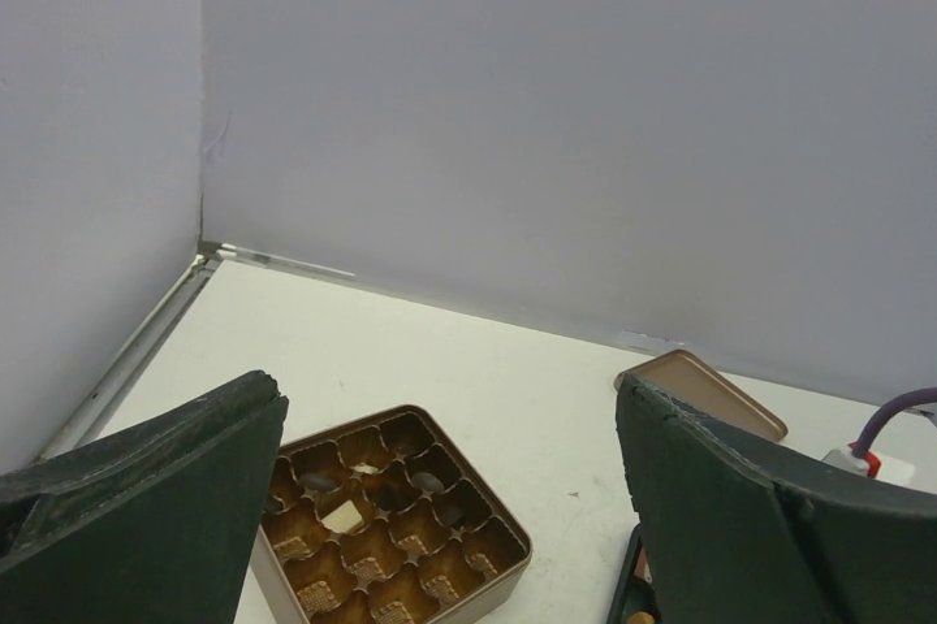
(1) how far do I still have to push forward to be even with the tray at (430, 562)
Options: 2.6 centimetres | 4.8 centimetres
Solution: 4.8 centimetres
(2) is the tray at (430, 562) left of the jaws
Options: Yes | No
Solution: Yes
